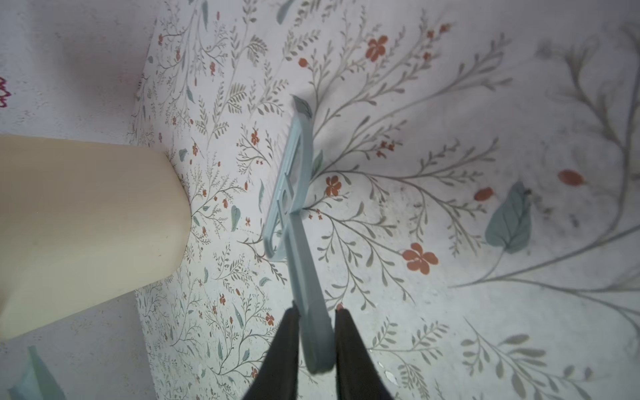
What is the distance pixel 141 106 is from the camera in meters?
0.455

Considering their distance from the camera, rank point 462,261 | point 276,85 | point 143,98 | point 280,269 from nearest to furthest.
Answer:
point 462,261, point 276,85, point 280,269, point 143,98

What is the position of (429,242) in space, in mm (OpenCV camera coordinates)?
(67, 26, 133)

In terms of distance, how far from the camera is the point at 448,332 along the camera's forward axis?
13.1 cm

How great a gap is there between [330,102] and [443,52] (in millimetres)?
76

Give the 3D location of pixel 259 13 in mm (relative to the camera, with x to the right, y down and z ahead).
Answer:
(-54, -158, 207)

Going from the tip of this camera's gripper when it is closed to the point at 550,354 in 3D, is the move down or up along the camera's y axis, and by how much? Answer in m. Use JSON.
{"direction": "down", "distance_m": 0.019}

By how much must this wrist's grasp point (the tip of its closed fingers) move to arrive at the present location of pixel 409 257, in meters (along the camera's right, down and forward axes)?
(0.059, -0.014, 0.047)

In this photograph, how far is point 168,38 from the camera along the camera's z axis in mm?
344

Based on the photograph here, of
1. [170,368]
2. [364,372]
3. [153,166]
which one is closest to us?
[364,372]

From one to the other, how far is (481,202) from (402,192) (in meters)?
0.040

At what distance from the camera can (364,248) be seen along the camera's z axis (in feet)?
0.529

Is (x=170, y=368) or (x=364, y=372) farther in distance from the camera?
(x=170, y=368)

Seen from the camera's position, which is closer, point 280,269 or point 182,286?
point 280,269

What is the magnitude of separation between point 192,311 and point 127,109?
48.4 centimetres

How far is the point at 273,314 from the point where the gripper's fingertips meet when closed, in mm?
167

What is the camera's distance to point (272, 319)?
0.792 ft

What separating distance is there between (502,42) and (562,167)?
0.194 feet

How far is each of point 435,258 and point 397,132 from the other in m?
0.075

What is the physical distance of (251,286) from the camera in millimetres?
261

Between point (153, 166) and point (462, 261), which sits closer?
point (462, 261)

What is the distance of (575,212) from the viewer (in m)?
0.095

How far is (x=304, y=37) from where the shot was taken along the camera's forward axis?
177 millimetres

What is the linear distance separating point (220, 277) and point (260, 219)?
130mm

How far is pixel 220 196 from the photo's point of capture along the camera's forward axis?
0.286m

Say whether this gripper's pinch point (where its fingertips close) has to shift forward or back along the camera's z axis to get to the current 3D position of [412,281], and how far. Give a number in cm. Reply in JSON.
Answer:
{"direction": "forward", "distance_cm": 4.8}

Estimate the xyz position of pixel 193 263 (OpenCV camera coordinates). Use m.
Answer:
(-0.200, 0.103, 0.362)
